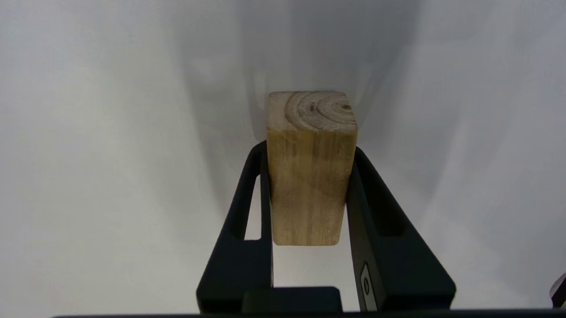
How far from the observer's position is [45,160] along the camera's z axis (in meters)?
0.130

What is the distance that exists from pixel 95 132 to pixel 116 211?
0.166 feet

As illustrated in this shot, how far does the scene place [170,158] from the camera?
5.17 inches

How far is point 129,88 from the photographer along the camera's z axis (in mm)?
110

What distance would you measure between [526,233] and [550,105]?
9.2 cm

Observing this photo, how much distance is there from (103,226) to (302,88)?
5.36 inches

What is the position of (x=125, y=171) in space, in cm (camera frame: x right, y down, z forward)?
(-7.7, 0.4, 13.5)

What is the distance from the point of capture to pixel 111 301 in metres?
0.211

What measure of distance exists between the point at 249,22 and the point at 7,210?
0.533 ft

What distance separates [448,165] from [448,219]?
0.042 m

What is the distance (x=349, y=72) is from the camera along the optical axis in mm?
108

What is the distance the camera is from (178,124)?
12.0 cm

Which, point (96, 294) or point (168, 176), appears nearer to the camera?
point (168, 176)

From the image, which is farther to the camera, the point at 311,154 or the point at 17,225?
the point at 17,225

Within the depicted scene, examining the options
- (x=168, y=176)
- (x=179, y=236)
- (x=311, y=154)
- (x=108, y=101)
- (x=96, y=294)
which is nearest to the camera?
(x=311, y=154)

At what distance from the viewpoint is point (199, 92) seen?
111 mm

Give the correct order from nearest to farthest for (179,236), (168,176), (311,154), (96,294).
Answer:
(311,154)
(168,176)
(179,236)
(96,294)

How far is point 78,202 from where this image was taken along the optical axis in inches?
5.80

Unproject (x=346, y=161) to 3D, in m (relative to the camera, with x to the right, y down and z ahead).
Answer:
(0.019, 0.000, 0.093)

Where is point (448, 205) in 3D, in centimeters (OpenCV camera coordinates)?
(8.7, 2.3, 15.4)

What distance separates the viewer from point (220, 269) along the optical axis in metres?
0.067

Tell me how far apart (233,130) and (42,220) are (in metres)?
0.125

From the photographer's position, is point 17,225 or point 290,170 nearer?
point 290,170
